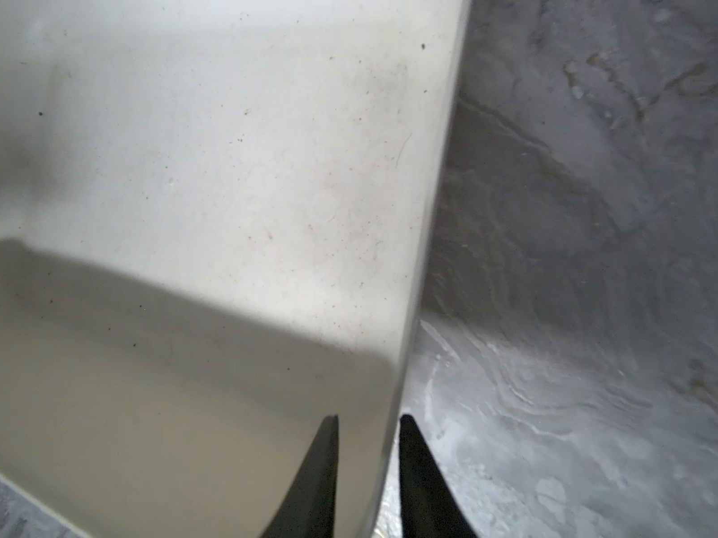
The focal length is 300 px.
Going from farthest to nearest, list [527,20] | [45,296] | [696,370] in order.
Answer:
[45,296]
[527,20]
[696,370]

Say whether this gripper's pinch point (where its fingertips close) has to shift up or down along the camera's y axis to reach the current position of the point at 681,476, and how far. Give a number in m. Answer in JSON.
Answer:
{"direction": "down", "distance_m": 0.027}

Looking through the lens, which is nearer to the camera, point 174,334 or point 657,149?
point 657,149

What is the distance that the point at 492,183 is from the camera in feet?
0.462

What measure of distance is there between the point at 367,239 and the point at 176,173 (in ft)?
0.429

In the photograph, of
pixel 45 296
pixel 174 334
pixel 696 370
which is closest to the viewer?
pixel 696 370

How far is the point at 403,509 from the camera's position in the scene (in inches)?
3.21

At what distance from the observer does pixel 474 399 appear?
0.138 m

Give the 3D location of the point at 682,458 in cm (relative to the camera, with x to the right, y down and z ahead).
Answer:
(12.5, 6.8, 11.3)

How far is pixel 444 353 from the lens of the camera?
0.143 metres

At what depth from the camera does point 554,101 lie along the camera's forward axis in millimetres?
133

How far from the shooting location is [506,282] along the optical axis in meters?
0.136

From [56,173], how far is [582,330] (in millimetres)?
347

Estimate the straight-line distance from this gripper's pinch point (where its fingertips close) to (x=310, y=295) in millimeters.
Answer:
79

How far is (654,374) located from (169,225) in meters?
0.256

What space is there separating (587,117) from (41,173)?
35.9cm

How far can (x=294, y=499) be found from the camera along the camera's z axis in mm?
65

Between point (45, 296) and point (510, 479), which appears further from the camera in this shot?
point (45, 296)

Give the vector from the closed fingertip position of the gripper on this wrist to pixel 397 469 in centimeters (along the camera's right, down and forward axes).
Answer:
(1.7, 4.4, 5.4)

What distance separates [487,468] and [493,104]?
15.9 cm

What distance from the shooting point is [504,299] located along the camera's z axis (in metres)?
0.136

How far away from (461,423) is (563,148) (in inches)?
5.00

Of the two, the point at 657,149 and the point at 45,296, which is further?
the point at 45,296

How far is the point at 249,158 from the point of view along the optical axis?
174 millimetres

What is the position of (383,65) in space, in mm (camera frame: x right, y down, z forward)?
(13, -98, 152)

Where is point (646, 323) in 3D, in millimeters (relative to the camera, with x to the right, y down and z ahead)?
(117, 21, 119)

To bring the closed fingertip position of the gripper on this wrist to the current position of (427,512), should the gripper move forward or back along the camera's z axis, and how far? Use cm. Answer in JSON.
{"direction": "back", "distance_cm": 3.5}
